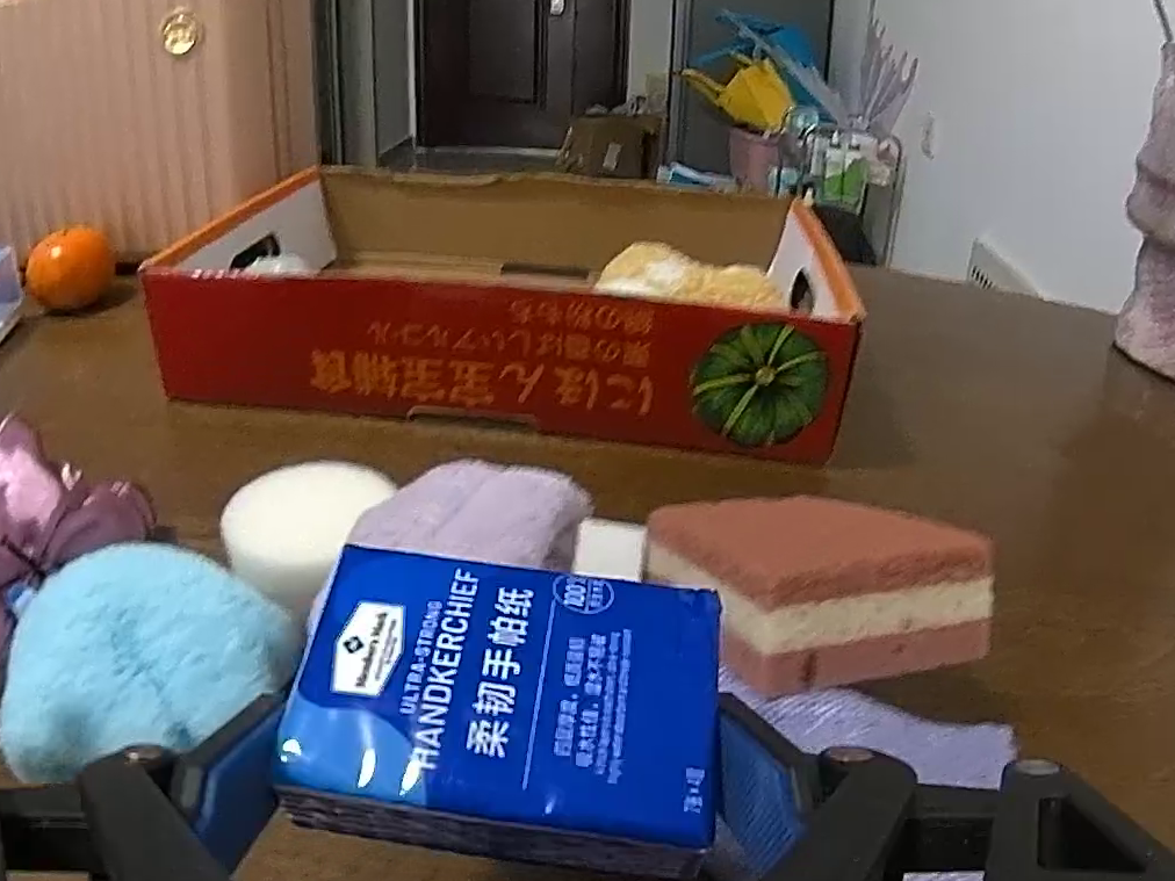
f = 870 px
**Guess how far the lilac fuzzy cloth at [821, 720] is from the lens. A rough figure will do.**
19 cm

**Which object has the greater depth, the blue handkerchief pack or the red cardboard box at [447, 295]?**
the red cardboard box

**Would the blue handkerchief pack go between two walls 8.8 cm apart? Write 1 for yes and 0 for no.**
1

